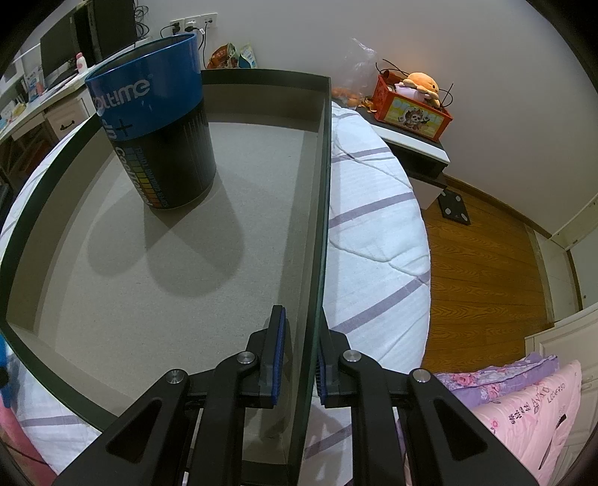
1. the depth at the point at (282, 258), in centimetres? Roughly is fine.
Approximately 15 centimetres.
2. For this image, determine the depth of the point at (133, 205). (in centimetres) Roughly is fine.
I'd estimate 15 centimetres.
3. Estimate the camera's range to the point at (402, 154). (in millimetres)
847 millimetres or so.
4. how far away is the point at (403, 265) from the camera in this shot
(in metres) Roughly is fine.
Maybe 0.16 metres.
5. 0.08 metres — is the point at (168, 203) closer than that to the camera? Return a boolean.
False
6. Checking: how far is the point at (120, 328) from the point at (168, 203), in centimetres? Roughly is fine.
I get 9 centimetres.
